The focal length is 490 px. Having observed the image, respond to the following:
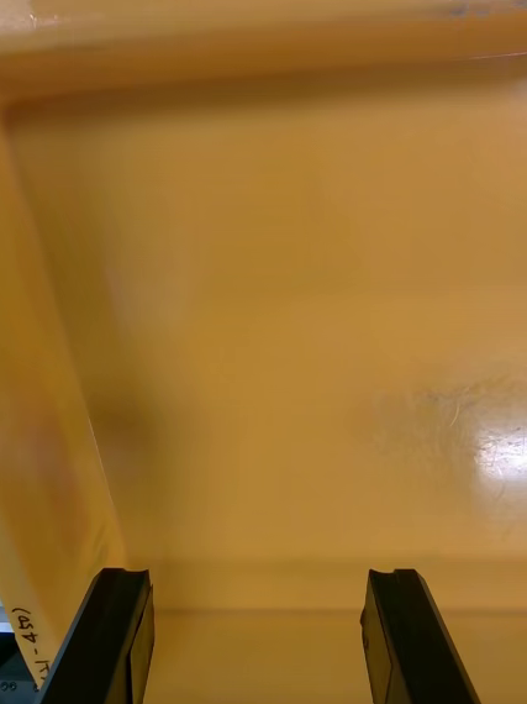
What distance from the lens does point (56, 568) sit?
20.0 centimetres

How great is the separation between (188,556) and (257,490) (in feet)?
0.20

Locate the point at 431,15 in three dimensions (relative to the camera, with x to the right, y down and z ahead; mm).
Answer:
(35, -70, 100)

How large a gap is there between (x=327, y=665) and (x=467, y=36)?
276 mm

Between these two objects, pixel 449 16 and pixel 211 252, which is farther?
pixel 211 252

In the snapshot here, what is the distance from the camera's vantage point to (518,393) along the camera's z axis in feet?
0.68

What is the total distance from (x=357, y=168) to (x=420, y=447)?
12.6cm

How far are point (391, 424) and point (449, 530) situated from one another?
0.237 feet

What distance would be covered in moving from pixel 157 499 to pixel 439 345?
15.4 cm

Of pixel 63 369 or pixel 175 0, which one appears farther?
pixel 63 369

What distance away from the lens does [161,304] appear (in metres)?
0.20

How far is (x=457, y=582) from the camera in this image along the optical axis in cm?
25.9

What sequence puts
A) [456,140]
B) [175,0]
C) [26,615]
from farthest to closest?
[26,615]
[456,140]
[175,0]

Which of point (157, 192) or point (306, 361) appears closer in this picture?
point (157, 192)

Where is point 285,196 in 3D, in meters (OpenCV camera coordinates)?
(0.008, -0.057, 0.177)

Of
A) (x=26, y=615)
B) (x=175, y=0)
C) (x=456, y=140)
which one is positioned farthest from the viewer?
(x=26, y=615)

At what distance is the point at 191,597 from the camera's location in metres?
0.28

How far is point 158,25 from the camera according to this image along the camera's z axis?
10.0 centimetres

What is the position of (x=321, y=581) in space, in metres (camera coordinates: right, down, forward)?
(0.031, 0.124, 0.264)

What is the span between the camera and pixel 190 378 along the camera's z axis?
213mm

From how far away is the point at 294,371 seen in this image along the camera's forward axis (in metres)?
0.21

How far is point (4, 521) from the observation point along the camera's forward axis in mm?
169

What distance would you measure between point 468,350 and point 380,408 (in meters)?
0.04
